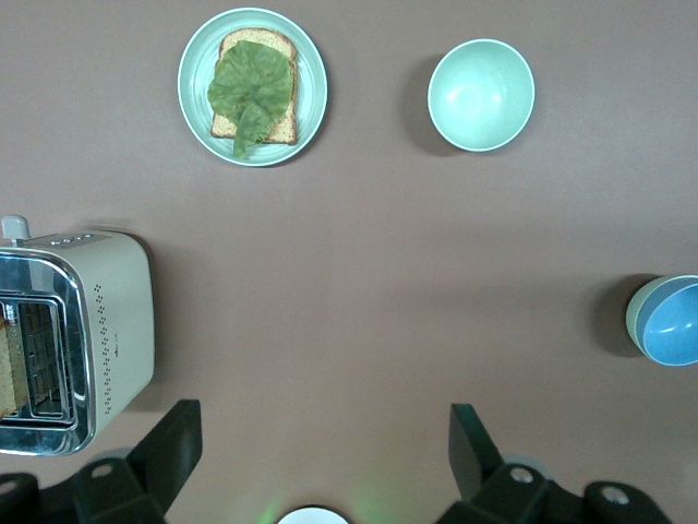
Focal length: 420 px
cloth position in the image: can't see any cloth
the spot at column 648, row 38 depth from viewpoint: 56 cm
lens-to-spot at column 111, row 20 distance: 56 cm
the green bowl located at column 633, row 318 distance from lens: 60 cm
